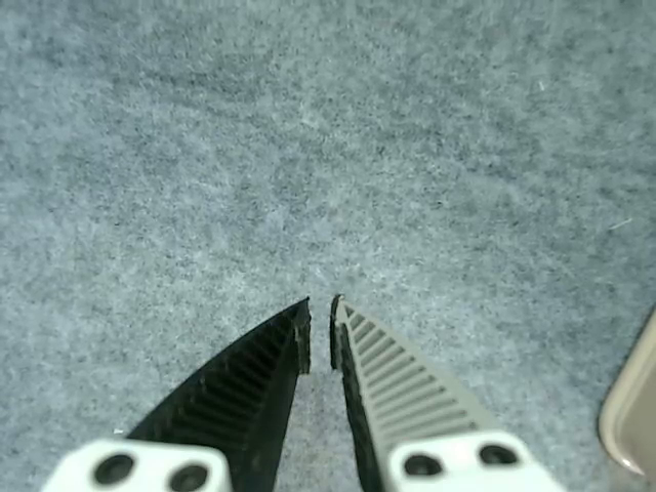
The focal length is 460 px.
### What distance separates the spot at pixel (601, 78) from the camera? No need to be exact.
Roughly 13 centimeters from the viewpoint.

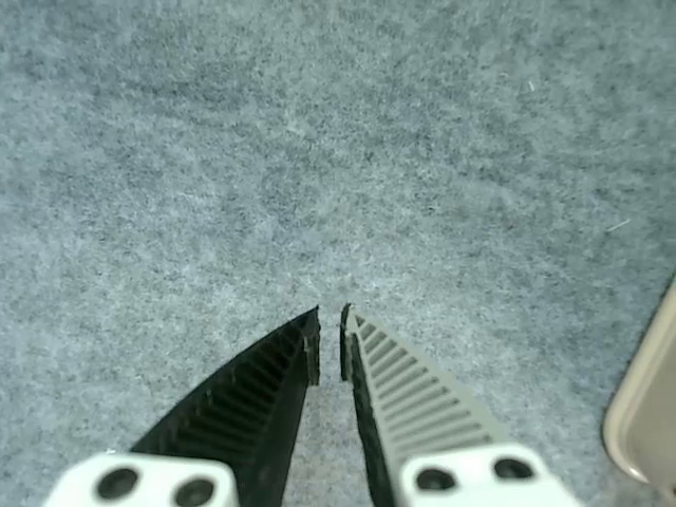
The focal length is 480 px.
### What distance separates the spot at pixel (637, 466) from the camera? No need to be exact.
Roughly 14 centimeters from the viewpoint.

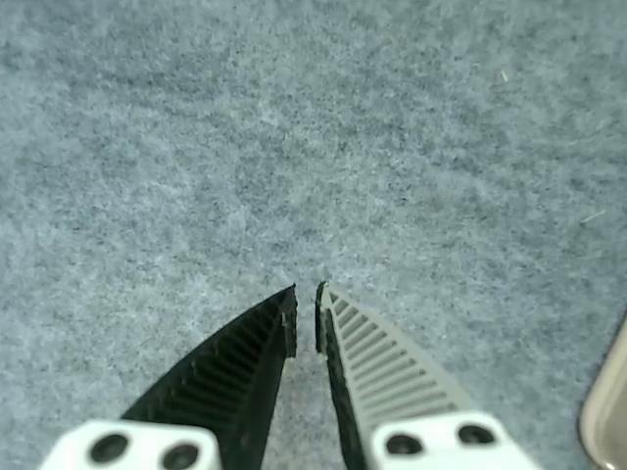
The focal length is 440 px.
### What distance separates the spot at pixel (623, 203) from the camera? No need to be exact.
Roughly 12 centimeters from the viewpoint.

